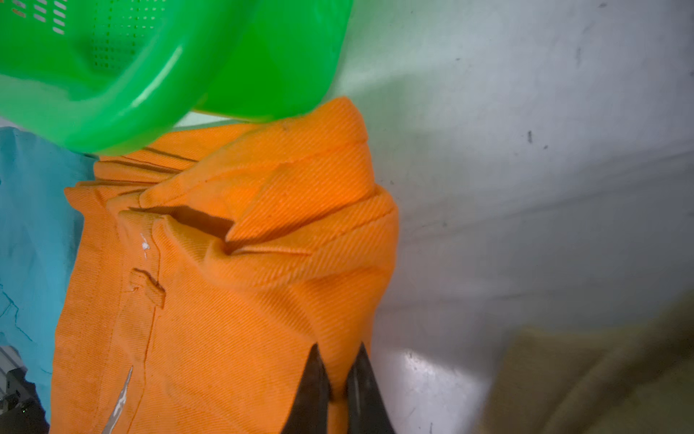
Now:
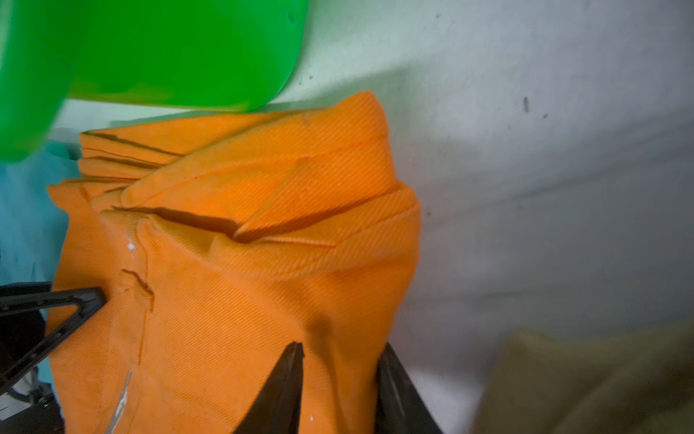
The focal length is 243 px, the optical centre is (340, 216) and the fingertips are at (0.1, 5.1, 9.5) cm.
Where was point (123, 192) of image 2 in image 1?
[142, 194]
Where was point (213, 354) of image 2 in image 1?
[218, 352]
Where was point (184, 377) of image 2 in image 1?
[191, 373]
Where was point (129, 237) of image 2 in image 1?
[144, 237]
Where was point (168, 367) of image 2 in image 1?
[176, 362]
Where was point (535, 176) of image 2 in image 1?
[536, 196]
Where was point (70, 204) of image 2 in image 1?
[85, 206]
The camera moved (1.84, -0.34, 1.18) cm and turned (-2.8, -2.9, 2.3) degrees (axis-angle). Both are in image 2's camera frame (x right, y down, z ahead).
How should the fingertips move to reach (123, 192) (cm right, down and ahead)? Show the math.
In image 1: (142, 194)
Lens distortion: small
With the camera's turn undone = (142, 194) rotated by (2.8, 2.9, -2.3) degrees = (160, 191)
Shift in x = 160 - 123 = 37 px
Pixels from centre = 160 - 340 = -180 px
Depth = (focal length · move right - pixels from centre · move ahead) / shift = (243 · 1.84 - (-180) · 1.18) / 37 = (447.12 - (-212.4)) / 37 = 659.52 / 37 = 17.8 cm
Right of the camera = (x - centre x) · depth / focal length = (123 - 340) · 17.8 / 243 = -15.9 cm
Down from the camera = (y - centre y) · depth / focal length = (192 - 216) · 17.8 / 243 = -1.8 cm
Offset = (right, down, depth) - fingertips = (-15.9, -1.8, 17.8) - (0.1, 5.1, 9.5) = (-16.0, -6.9, 8.3) cm
Between the fingers? no
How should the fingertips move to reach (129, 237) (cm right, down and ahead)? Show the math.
In image 1: (144, 237)
Lens distortion: small
With the camera's turn undone = (144, 237) rotated by (2.8, 2.9, -2.3) degrees = (165, 232)
Shift in x = 165 - 129 = 36 px
Pixels from centre = 165 - 340 = -175 px
Depth = (focal length · move right - pixels from centre · move ahead) / shift = (243 · 1.84 - (-175) · 1.18) / 36 = (447.12 - (-206.5)) / 36 = 653.62 / 36 = 18.2 cm
Right of the camera = (x - centre x) · depth / focal length = (129 - 340) · 18.2 / 243 = -15.8 cm
Down from the camera = (y - centre y) · depth / focal length = (237 - 216) · 18.2 / 243 = 1.6 cm
Offset = (right, down, depth) - fingertips = (-15.8, 1.6, 18.2) - (0.1, 5.1, 9.5) = (-15.9, -3.5, 8.7) cm
Between the fingers? no
